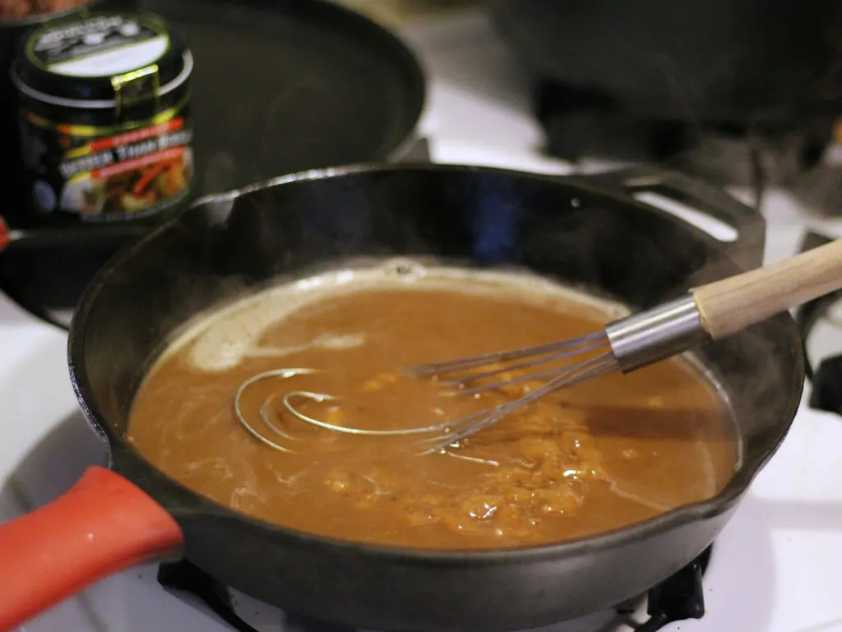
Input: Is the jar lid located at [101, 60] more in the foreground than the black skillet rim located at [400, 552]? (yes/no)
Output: no
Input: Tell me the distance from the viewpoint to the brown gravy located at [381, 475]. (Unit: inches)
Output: 20
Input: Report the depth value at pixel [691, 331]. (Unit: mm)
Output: 511
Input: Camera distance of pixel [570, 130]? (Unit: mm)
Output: 764
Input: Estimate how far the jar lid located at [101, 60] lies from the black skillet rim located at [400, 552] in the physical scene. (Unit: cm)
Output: 29
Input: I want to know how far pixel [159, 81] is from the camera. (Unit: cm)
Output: 62
